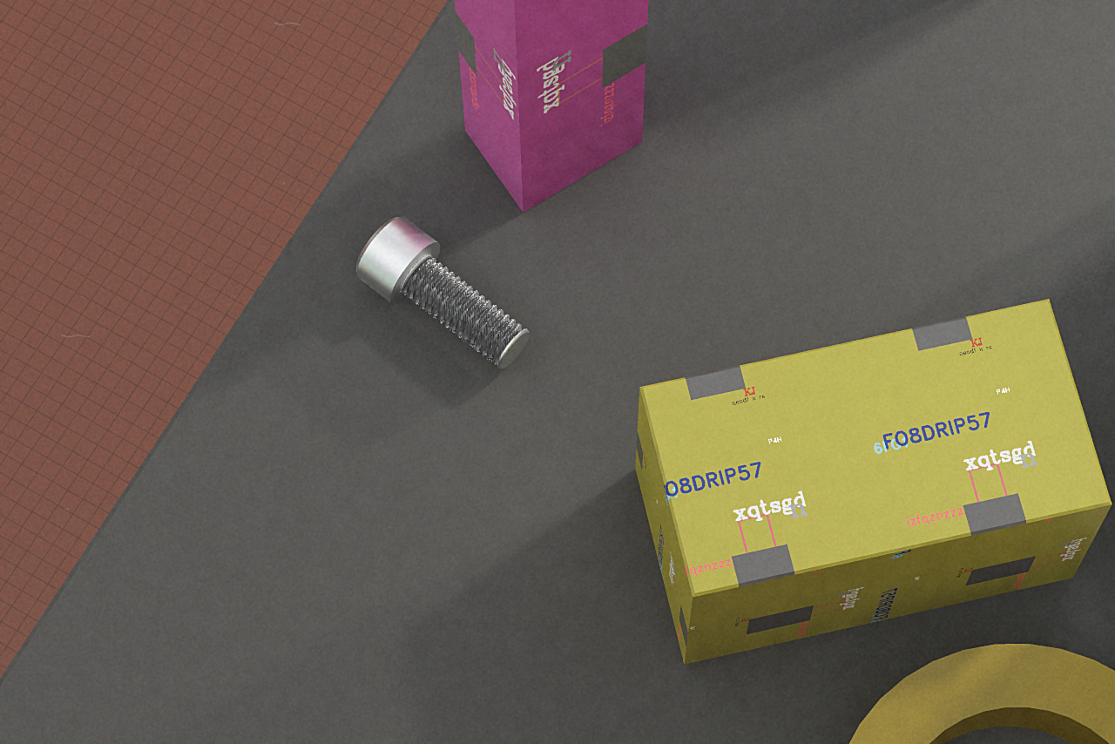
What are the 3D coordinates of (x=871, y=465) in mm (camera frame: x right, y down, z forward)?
(92, 27, 885)

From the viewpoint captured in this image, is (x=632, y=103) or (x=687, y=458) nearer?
(x=687, y=458)

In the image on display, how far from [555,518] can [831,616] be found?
9.5cm

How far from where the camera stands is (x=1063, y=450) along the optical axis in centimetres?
88.7

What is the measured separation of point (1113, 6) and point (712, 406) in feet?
0.77

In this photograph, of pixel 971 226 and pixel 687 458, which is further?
pixel 971 226

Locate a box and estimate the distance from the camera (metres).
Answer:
[868,480], 0.884 metres

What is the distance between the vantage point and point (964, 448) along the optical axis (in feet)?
2.91

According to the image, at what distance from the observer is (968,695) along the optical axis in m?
0.92

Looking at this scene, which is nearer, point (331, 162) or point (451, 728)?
point (451, 728)

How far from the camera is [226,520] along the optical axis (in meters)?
0.96

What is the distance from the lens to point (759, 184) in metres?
1.00

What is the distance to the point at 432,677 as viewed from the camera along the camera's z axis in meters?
0.94

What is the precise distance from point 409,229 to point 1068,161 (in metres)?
0.22

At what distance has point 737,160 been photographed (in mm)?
1003

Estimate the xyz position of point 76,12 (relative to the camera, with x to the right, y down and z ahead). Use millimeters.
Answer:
(-282, -211, 1776)

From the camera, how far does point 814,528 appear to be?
0.88 m

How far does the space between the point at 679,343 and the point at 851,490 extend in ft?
0.38
